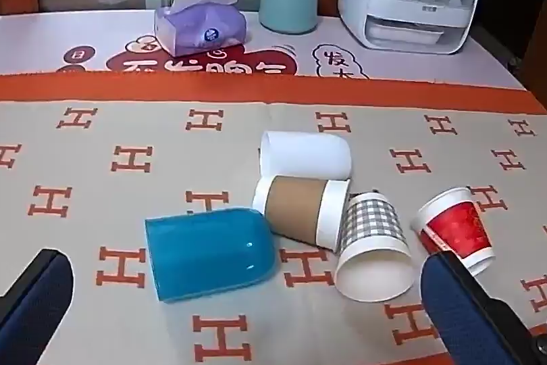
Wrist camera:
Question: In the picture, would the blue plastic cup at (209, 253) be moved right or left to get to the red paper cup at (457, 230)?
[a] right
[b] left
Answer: [a]

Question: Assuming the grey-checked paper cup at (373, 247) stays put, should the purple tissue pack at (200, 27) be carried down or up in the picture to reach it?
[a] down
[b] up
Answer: [a]

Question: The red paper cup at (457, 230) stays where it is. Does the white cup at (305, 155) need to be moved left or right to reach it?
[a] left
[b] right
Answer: [b]

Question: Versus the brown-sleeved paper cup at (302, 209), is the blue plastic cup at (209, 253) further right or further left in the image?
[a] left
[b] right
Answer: [a]

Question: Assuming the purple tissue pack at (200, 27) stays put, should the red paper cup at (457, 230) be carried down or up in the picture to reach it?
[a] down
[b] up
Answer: [b]

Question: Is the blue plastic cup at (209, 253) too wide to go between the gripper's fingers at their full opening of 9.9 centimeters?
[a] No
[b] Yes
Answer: [a]

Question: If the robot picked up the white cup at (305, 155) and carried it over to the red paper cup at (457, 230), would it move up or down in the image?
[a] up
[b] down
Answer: [b]

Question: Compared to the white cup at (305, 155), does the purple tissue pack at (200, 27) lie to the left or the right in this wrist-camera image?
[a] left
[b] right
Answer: [a]

